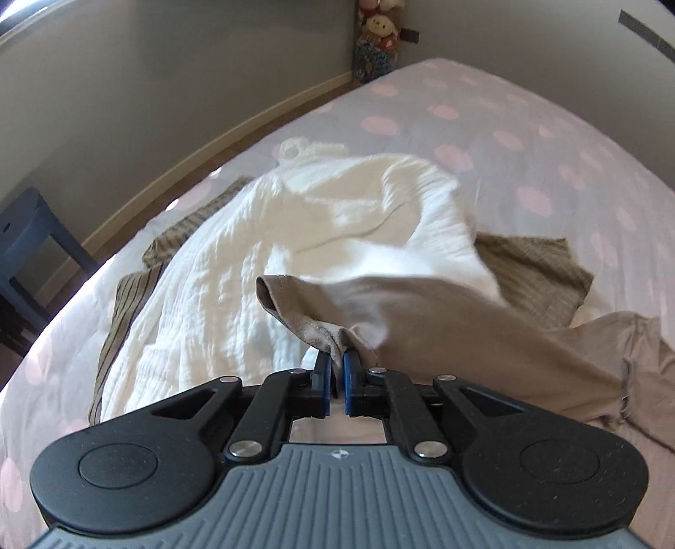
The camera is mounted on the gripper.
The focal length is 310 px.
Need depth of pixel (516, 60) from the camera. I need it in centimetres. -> 118.7
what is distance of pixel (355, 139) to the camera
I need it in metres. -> 0.492
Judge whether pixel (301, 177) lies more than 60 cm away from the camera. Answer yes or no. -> No
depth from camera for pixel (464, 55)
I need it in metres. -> 1.355
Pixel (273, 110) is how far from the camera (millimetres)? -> 1410
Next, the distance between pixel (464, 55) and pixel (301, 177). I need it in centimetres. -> 175.6
